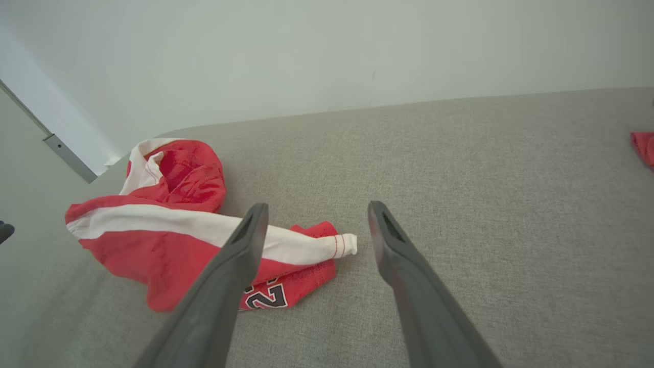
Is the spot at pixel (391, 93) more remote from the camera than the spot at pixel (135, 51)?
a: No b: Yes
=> a
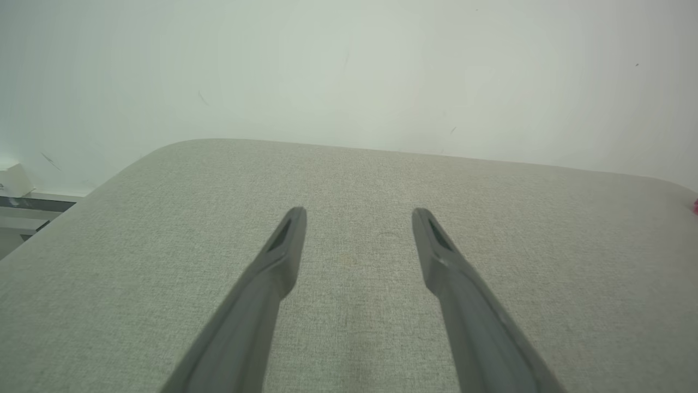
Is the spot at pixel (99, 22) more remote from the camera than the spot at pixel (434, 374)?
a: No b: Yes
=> b
